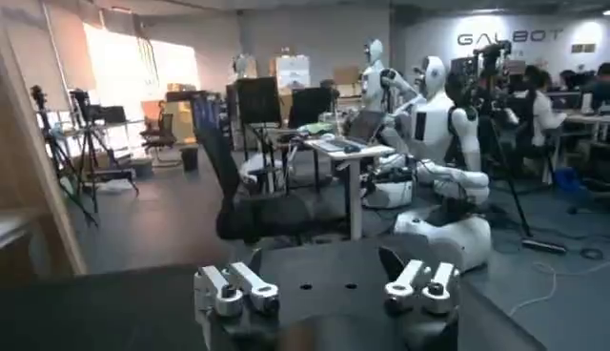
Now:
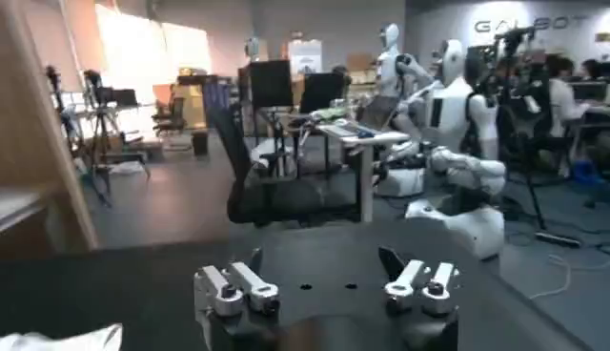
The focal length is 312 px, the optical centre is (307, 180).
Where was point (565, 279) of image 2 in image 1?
[552, 286]
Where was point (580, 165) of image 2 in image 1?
[562, 172]
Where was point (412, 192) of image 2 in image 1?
[400, 203]
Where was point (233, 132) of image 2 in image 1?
[220, 149]
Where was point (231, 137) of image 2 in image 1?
[218, 155]
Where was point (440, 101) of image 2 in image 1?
[424, 115]
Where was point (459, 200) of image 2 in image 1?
[446, 211]
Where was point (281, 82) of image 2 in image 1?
[268, 99]
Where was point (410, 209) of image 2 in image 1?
[399, 220]
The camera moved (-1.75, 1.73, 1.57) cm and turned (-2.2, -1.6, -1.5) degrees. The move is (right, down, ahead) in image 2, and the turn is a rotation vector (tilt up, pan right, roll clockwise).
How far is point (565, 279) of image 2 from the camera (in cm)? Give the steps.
Same point in image 1: (552, 286)
Lens distortion: small
Corrected for the turn = (552, 286) rotated by (2.2, 1.6, 1.5) degrees = (560, 282)
Shift in x = 560 - 565 = -5 px, too small to triangulate
Estimated depth ~ 170.2 cm
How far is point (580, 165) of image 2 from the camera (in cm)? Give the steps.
Same point in image 1: (562, 172)
Lens distortion: small
Corrected for the turn = (562, 172) rotated by (2.2, 1.6, 1.5) degrees = (578, 167)
Shift in x = 578 - 580 = -2 px, too small to triangulate
Estimated depth ~ 307.4 cm
